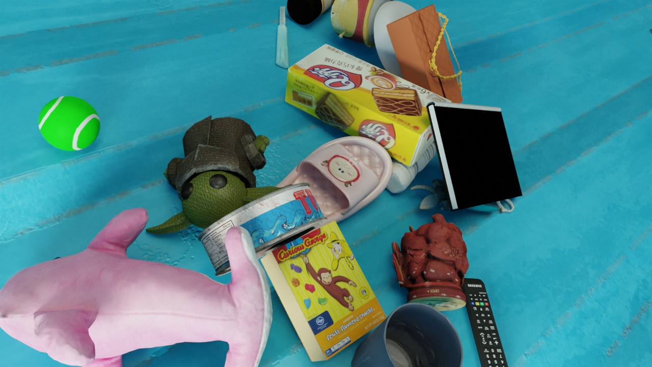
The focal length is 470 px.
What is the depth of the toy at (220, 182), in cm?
55.9
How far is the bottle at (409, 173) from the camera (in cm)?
71.4
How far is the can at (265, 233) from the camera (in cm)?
49.6
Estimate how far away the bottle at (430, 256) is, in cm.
58.9
